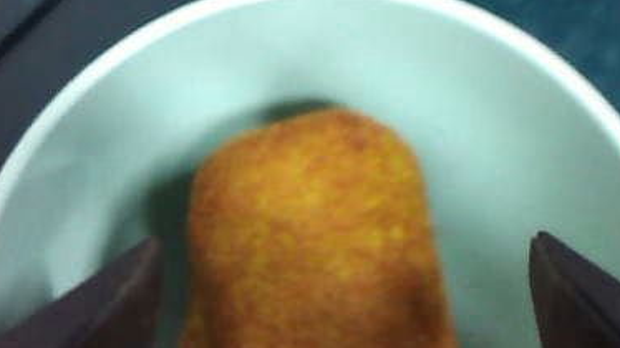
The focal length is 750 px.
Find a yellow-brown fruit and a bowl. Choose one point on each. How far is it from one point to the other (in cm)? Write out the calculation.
Yellow-brown fruit: at (317, 289), depth ≈ 13.6 cm
Bowl: at (554, 110), depth ≈ 14.9 cm
Gap across the image ≈ 5.6 cm
Depth gap = 14.9 − 13.6 = 1.3 cm
Distance = √(gap across the image² + depth gap²) = √(5.6² + 1.3²) = 5.7 cm
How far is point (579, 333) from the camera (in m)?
0.100
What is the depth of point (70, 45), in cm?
19.1
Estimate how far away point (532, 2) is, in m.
0.211
